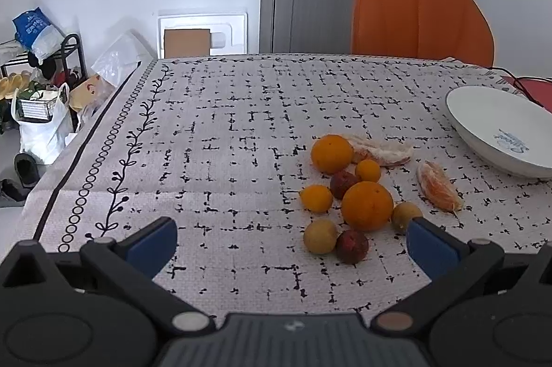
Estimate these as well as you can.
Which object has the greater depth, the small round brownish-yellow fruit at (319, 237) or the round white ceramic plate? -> The round white ceramic plate.
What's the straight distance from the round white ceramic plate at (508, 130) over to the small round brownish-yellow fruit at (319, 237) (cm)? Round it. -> 35cm.
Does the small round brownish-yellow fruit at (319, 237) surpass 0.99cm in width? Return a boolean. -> True
